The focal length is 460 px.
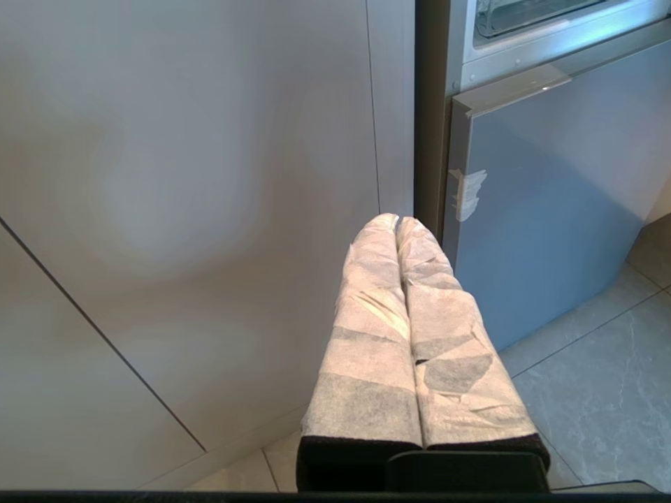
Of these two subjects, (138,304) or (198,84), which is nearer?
(198,84)

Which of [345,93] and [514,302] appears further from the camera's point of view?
[514,302]

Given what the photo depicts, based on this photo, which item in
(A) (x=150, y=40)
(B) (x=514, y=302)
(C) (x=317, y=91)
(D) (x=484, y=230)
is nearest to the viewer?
(A) (x=150, y=40)

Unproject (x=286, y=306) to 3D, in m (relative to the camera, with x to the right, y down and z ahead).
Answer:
(-0.088, 0.096, 0.820)

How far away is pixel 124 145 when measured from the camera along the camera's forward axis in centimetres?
50.9

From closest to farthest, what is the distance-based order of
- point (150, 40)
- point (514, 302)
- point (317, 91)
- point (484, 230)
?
point (150, 40)
point (317, 91)
point (484, 230)
point (514, 302)

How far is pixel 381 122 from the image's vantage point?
65.4cm

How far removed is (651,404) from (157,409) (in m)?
1.145

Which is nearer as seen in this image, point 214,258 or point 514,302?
point 214,258

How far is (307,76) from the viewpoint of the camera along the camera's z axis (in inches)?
21.85

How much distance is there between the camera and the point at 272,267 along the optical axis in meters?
0.738

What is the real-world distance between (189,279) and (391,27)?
436 millimetres

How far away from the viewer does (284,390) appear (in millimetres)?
1009

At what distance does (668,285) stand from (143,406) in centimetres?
144.9

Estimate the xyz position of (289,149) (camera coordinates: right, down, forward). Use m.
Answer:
(-0.062, -0.135, 0.611)

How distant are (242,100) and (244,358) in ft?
1.634

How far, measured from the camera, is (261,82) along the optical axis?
533mm

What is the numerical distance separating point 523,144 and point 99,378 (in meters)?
0.744

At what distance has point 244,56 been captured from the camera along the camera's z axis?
0.506 metres

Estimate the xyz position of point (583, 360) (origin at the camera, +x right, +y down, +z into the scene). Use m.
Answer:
(0.660, 0.292, 1.201)

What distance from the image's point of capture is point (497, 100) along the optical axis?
24.77 inches

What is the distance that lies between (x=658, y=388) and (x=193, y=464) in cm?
115.4

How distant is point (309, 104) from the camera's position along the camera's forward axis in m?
0.581
